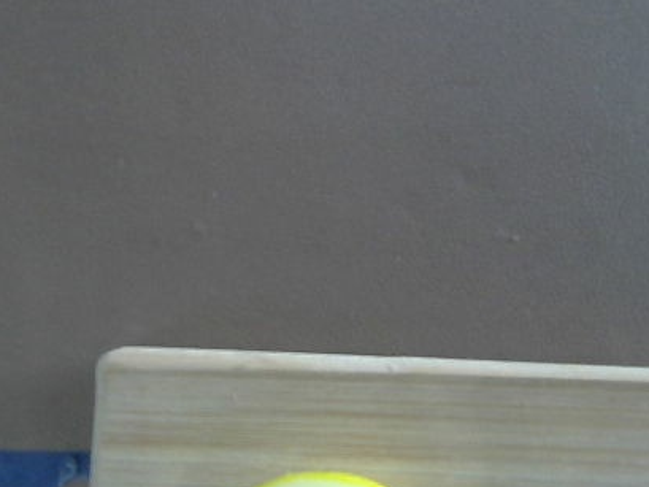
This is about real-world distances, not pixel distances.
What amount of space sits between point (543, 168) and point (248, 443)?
9.6cm

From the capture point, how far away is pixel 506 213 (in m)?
0.183

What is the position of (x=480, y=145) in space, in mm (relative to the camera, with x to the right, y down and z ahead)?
(38, -24, 184)

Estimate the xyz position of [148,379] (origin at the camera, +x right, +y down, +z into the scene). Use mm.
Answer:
(-39, 30, 163)

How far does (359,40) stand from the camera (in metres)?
0.186

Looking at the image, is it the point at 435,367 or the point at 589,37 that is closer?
the point at 435,367

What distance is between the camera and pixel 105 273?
7.17 inches

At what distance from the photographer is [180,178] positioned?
18.4cm

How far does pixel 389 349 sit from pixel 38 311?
88 millimetres

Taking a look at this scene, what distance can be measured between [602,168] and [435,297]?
51mm

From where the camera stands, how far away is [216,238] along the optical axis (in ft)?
0.599

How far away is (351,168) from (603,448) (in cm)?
8.4

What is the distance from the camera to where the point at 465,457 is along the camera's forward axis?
0.530ft

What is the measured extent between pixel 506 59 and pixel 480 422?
0.291 ft

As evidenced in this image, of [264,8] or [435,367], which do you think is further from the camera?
[264,8]

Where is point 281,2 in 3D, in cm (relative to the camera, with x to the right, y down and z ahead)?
(-1.1, -6.2, 18.7)

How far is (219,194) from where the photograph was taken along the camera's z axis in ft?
0.602

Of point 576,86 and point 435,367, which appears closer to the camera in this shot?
point 435,367

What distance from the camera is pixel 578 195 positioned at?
7.20 inches

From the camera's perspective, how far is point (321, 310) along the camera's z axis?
0.181 m

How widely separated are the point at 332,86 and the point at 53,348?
0.316 feet
